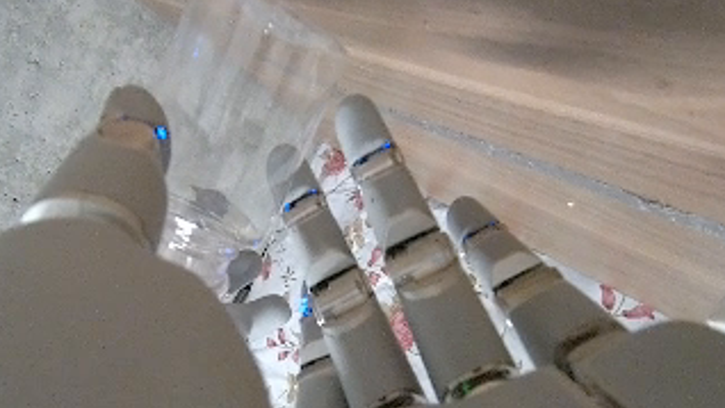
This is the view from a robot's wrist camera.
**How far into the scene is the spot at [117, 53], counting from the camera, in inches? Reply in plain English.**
In this image, the depth of the spot at [117, 53] is roughly 26.9 in.

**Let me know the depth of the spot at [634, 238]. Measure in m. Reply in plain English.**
From the viewpoint of this photo, the spot at [634, 238] is 0.347 m away.

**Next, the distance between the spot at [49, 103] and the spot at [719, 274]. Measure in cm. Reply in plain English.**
The spot at [49, 103] and the spot at [719, 274] sit about 71.5 cm from each other.

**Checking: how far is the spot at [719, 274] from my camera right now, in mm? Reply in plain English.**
Measured from the camera, the spot at [719, 274] is 315 mm away.

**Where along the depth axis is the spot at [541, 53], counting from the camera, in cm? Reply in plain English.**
The estimated depth of the spot at [541, 53] from the camera is 21.3 cm.

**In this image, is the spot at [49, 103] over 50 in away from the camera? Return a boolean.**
false

